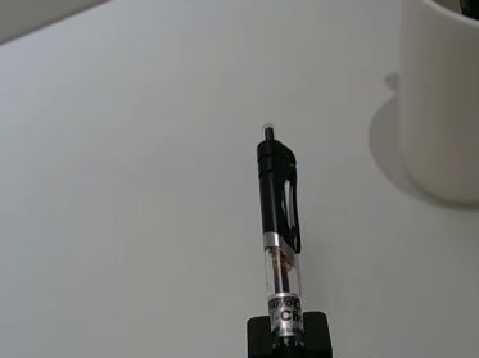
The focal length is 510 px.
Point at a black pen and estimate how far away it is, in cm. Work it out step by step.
Pixel: (278, 162)
Endpoints: (263, 236), (299, 233)
Apparent span = sqrt((299 - 263)^2 + (236 - 233)^2) = 36 px
Physical span ≈ 1.3 cm
Depth = focal length * physical span / apparent span = 510 * 1.3 / 36 = 18.4 cm
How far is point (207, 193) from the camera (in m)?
0.273
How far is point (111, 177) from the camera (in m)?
0.285
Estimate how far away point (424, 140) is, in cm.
23.2
